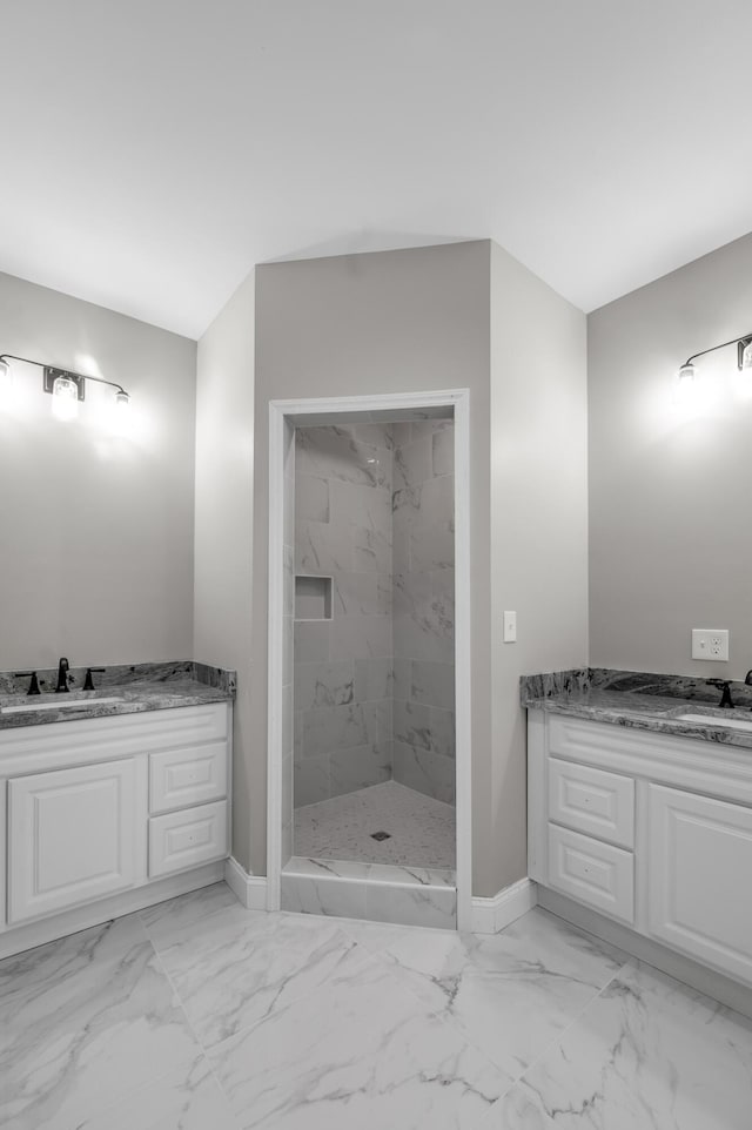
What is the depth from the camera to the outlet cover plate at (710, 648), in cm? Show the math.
Opposite edges: (691, 645), (729, 645)
Real size across the line of sight ≈ 14.9 cm
Size in pixels = 729 − 691 = 38 px
Focal length ≈ 540 px
Depth = focal length × real size / size in pixels = 540 × 14.9 / 38 = 211.7 cm
